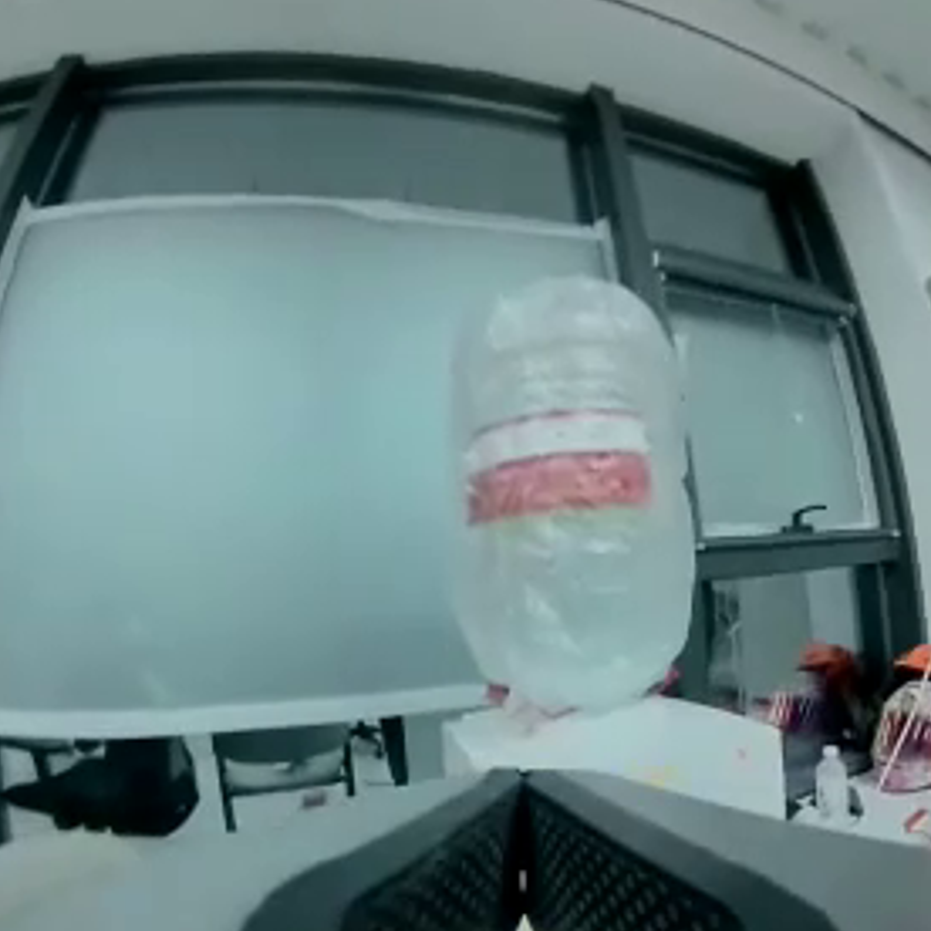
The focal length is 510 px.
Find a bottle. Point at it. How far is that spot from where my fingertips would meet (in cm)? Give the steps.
Where the fingertips would meet: at (545, 762), depth ≈ 11.0 cm
Bottle: at (575, 534), depth ≈ 47.0 cm
Ahead = object depth − fingertip depth = 47.0 − 11.0 = 36.0 cm
Right of the fingertips ≈ 5.2 cm
Down from the fingertips ≈ -4.7 cm
Total distance = √(ahead² + right² + down²) = √(36.0² + 5.2² + (-4.7)²) = 36.7 cm
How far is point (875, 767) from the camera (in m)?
1.186
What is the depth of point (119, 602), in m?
0.893
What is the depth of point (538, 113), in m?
1.440
